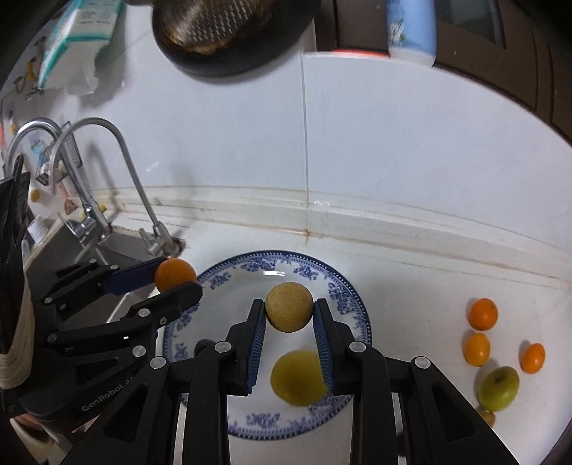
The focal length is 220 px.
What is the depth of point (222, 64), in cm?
17.7
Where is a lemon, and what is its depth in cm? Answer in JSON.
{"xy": [299, 377], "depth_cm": 14.4}
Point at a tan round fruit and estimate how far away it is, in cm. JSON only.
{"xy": [289, 311], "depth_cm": 10.6}
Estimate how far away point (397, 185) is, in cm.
24.8
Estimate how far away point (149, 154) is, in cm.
32.5
